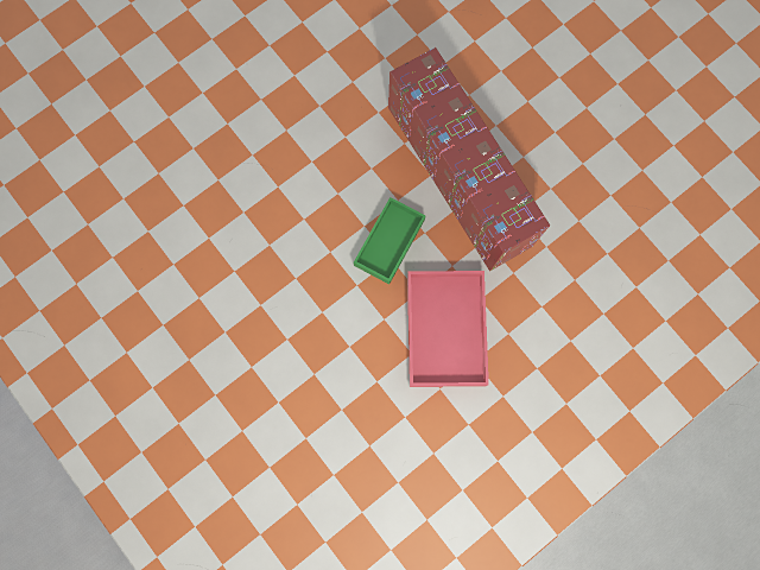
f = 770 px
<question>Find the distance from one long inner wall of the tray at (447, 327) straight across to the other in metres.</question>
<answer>approx. 0.08 metres</answer>
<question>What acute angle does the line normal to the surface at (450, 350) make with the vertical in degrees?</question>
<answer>approx. 0°</answer>
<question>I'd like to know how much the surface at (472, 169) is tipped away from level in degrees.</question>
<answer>approx. 0°</answer>
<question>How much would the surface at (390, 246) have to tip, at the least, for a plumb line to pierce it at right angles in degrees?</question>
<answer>approx. 0°</answer>
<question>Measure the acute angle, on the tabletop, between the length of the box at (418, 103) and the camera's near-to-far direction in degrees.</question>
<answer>approx. 33°</answer>
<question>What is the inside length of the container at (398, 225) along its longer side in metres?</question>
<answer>approx. 0.08 metres</answer>
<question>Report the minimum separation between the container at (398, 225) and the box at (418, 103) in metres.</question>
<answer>approx. 0.03 metres</answer>
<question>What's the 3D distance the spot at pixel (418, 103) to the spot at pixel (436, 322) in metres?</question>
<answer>approx. 0.23 metres</answer>
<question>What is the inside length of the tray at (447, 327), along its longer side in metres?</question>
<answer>approx. 0.12 metres</answer>
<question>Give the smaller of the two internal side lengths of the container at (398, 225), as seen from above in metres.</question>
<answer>approx. 0.04 metres</answer>
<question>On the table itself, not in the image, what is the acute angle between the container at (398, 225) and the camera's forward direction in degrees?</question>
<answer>approx. 26°</answer>
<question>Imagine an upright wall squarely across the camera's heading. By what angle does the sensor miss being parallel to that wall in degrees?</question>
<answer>approx. 79°</answer>
